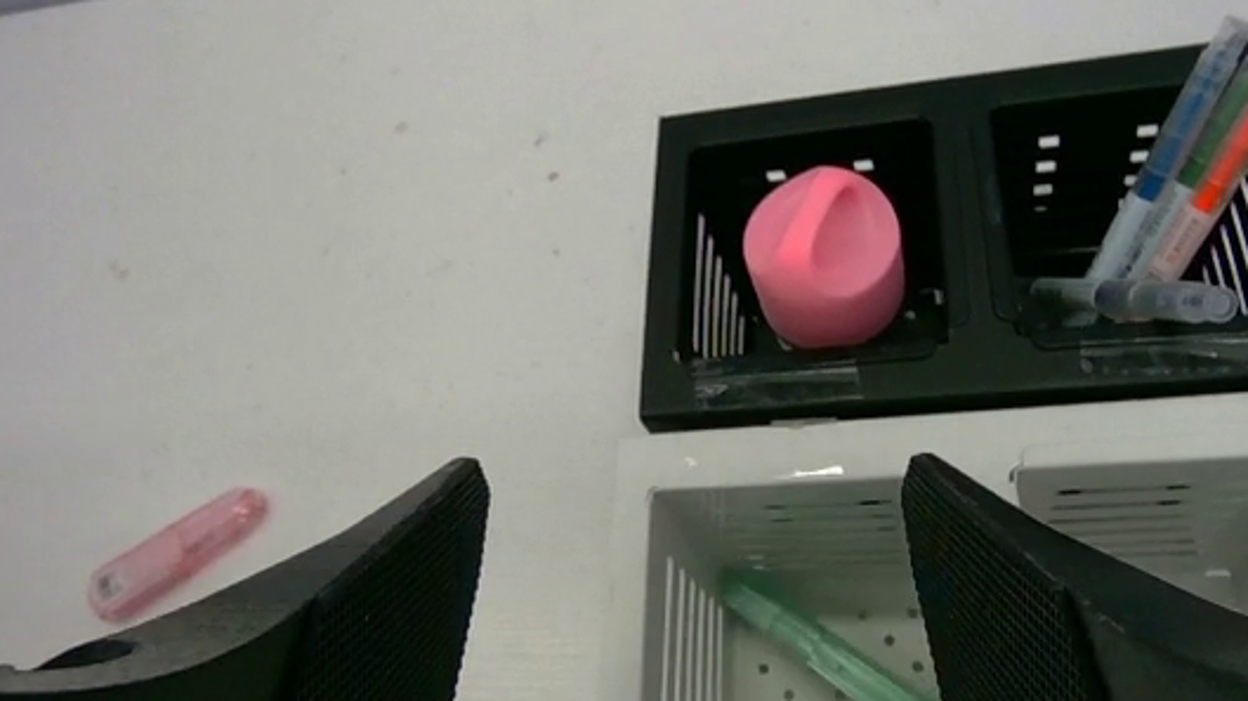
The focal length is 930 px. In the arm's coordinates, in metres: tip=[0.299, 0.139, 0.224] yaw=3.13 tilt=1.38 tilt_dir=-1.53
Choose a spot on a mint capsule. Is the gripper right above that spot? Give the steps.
Mint capsule: at (831, 657)
Spot straight below the gripper: (845, 659)
Offset right in the image ≈ -0.005 m
Offset up in the image ≈ 0.001 m
Image right, in the arm's axes = (cos(yaw), sin(yaw)) = (cos(3.13), sin(3.13)) = (-1.000, 0.012)
Image up, in the arm's axes = (-sin(yaw), cos(yaw)) = (-0.012, -1.000)
Move = offset right × image right + offset up × image up = -0.005 × (-1.000, 0.012) + 0.001 × (-0.012, -1.000) = (0.005, -0.001) m
Goal = tip + move = (0.299, 0.139) + (0.005, -0.001) = (0.304, 0.138) m
Distance to move = √(0.005² + (-0.001)²) = 0.005 m
Lined up (within 0.02 m)? 0.005 < 0.02, so yes
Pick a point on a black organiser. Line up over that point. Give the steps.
Black organiser: at (966, 123)
Spot straight below the gripper: (845, 659)
Offset right in the image ≈ 0.057 m
Offset up in the image ≈ 0.132 m
Image right, in the arm's axes = (cos(yaw), sin(yaw)) = (cos(3.13), sin(3.13)) = (-1.000, 0.012)
Image up, in the arm's axes = (-sin(yaw), cos(yaw)) = (-0.012, -1.000)
Move = offset right × image right + offset up × image up = 0.057 × (-1.000, 0.012) + 0.132 × (-0.012, -1.000) = (-0.059, -0.131) m
Goal = tip + move = (0.299, 0.139) + (-0.059, -0.131) = (0.240, 0.008) m
Distance to move = √((-0.059)² + (-0.131)²) = 0.144 m
Lined up before moving (within 0.02 m)? 0.144 ≥ 0.02, so no
